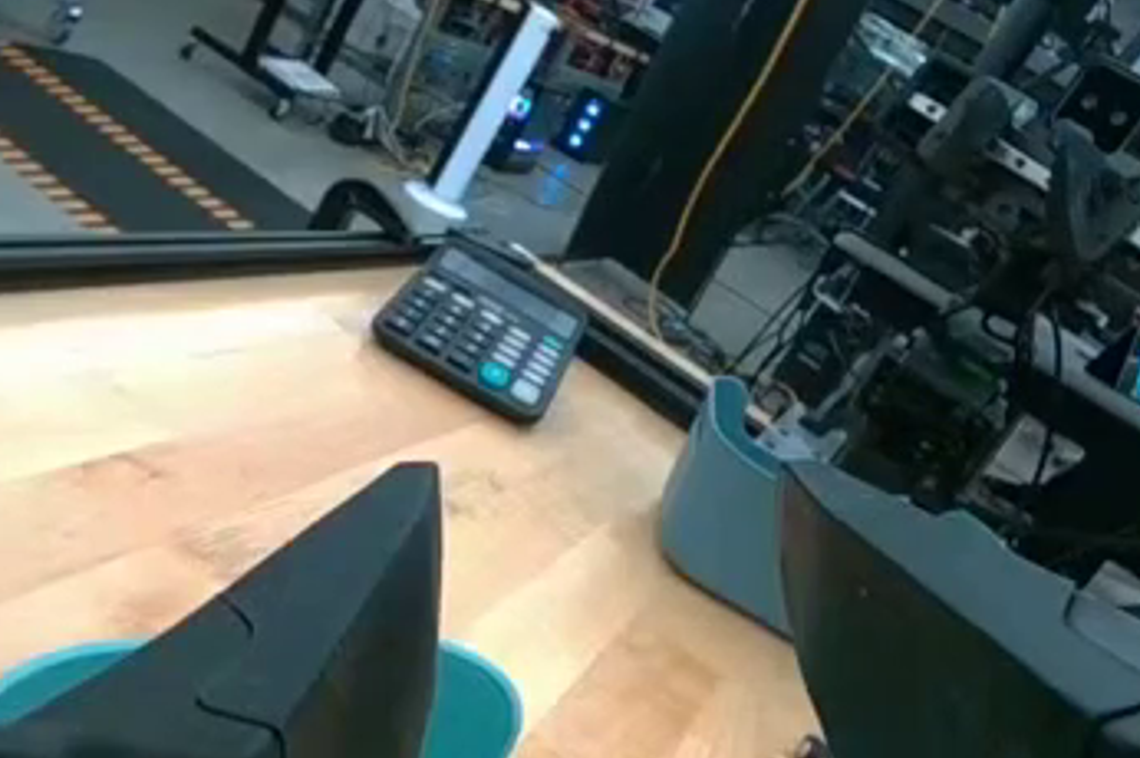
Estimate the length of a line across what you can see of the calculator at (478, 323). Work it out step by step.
Physical size ~ 11.4 cm
Endpoints: (410, 283), (561, 371)
Size in pixels = sqrt((561 - 410)**2 + (371 - 283)**2) = 175 px
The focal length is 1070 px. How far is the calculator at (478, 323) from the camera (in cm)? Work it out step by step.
Depth = focal length * physical size / size in pixels = 1070 * 11.4 / 175 = 69.7 cm
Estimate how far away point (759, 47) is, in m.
4.53
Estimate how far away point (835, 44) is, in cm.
447.4
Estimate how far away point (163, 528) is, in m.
0.39
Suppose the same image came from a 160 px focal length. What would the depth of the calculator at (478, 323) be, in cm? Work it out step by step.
Depth = focal length * physical size / size in pixels = 160 * 11.4 / 175 = 10.4 cm
